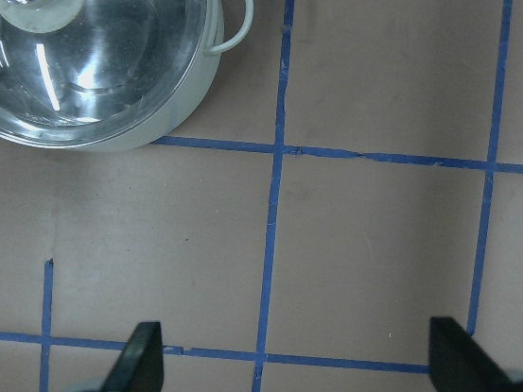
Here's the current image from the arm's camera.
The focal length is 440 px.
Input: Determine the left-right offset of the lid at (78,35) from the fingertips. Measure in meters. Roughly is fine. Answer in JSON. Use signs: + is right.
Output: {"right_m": -0.16}
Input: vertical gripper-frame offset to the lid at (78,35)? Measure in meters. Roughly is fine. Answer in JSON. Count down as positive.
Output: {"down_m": -0.15}
